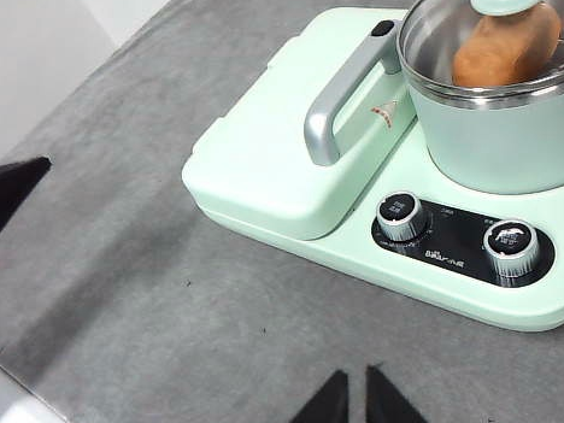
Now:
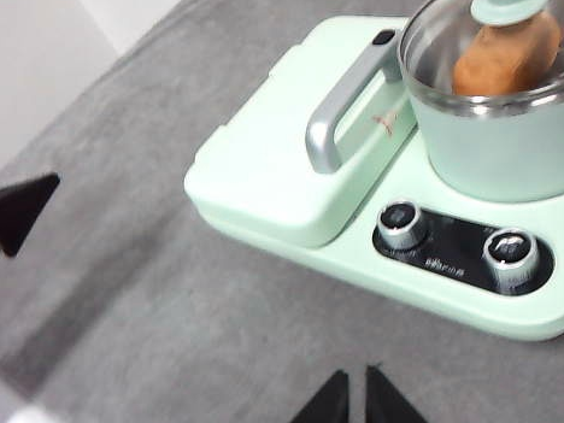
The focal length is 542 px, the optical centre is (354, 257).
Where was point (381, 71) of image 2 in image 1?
[380, 62]
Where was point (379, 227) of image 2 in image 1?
[378, 218]
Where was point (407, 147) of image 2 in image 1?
[407, 138]
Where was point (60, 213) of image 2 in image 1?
[58, 205]
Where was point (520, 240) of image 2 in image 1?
[519, 231]
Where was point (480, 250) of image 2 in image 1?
[479, 241]
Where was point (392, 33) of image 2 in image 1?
[391, 24]
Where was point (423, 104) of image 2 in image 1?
[422, 95]
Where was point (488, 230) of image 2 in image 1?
[488, 221]
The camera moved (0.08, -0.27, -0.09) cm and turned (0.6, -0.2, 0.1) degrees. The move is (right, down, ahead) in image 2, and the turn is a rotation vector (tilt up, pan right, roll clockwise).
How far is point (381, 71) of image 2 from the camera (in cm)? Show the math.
Match in image 1: (380, 62)
Lens distortion: small
Corrected for the turn = (380, 62) rotated by (-0.6, 0.2, -0.1) degrees = (381, 68)
Shift in y = 68 − 71 = -3 px, too small to triangulate
Estimated depth ≈ 44.6 cm
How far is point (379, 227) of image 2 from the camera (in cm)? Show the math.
Match in image 1: (378, 218)
Lens distortion: small
Corrected for the turn = (378, 218) rotated by (-0.6, 0.2, -0.1) degrees = (380, 224)
Shift in y = 224 − 227 = -3 px, too small to triangulate
Estimated depth ≈ 39.8 cm
